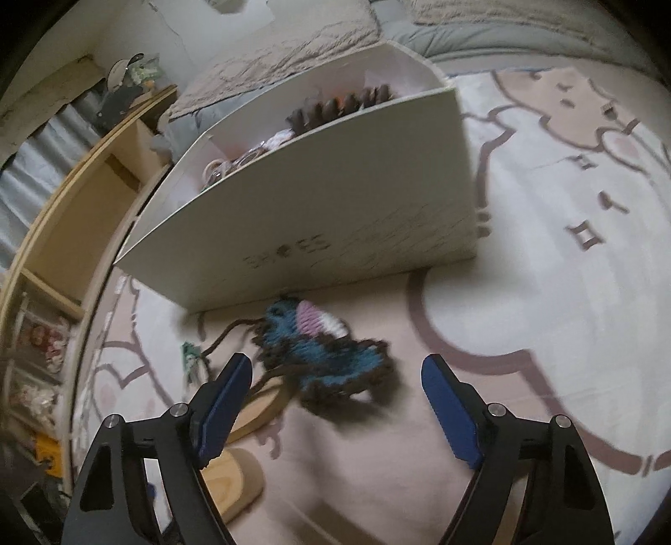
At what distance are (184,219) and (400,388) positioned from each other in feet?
0.529

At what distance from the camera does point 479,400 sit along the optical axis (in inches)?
2.87

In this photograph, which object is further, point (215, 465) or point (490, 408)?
point (215, 465)

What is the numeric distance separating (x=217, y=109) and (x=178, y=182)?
0.476 meters

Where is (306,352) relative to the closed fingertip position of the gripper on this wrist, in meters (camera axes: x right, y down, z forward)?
(-0.017, -0.003, 0.002)

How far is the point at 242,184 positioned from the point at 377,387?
0.130m

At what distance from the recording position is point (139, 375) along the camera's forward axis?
0.800ft

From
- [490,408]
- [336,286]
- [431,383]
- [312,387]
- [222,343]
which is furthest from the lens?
[222,343]

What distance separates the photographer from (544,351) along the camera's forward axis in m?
0.104

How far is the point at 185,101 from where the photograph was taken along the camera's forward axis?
530 millimetres

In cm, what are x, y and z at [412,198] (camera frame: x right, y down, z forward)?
(3.7, -4.4, 11.9)

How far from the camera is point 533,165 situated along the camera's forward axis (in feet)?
0.532

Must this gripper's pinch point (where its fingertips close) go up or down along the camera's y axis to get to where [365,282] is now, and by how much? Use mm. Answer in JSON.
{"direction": "up", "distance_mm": 41}

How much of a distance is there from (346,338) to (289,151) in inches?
3.70

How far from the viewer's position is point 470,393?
0.251 feet

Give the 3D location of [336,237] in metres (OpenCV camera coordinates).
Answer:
(-0.001, -0.029, 0.148)

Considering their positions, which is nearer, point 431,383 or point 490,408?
point 490,408

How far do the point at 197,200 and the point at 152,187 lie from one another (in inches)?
34.74

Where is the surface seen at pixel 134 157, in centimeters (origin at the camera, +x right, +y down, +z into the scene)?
(-84.4, -54.4, 71.9)

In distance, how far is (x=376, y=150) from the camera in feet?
0.320

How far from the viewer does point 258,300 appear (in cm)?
22.2

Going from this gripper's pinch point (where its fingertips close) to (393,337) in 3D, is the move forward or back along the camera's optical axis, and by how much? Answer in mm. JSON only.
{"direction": "forward", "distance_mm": 22}

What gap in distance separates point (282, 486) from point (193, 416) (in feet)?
0.338

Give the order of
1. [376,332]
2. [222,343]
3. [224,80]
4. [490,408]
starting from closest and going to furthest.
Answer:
[490,408] < [376,332] < [222,343] < [224,80]

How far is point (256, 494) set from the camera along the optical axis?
12.6 cm

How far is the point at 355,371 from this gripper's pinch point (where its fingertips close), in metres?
0.013

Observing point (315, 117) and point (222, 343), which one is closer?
point (315, 117)
